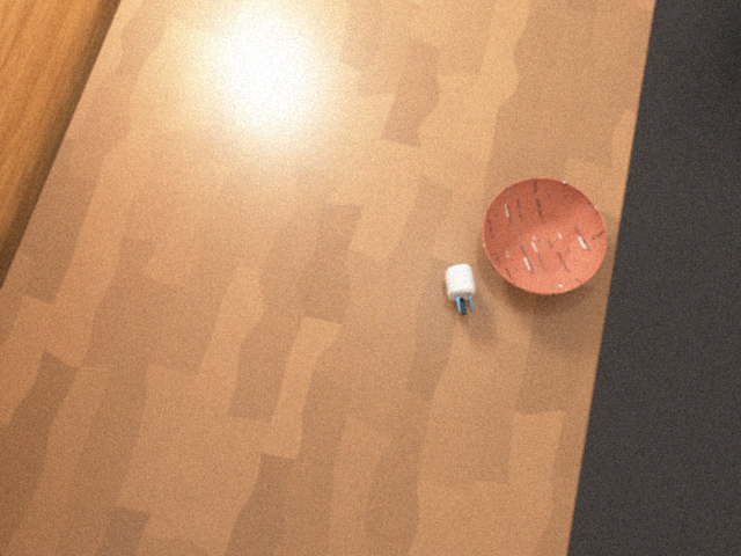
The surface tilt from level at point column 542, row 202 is 38 degrees.
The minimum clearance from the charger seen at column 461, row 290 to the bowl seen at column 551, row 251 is 1.9 centimeters.
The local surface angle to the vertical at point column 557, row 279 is 54 degrees.
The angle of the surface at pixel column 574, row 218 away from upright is 50 degrees.
